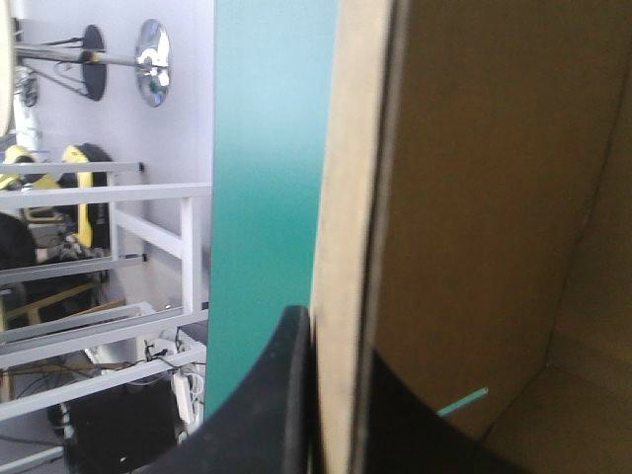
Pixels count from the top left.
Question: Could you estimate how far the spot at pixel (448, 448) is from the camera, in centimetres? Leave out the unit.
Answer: 6.2

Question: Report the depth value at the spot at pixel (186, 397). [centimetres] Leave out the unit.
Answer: 184.8

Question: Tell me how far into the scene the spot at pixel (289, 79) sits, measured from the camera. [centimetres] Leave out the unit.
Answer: 42.9

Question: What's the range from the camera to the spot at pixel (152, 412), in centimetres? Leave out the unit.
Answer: 202.3

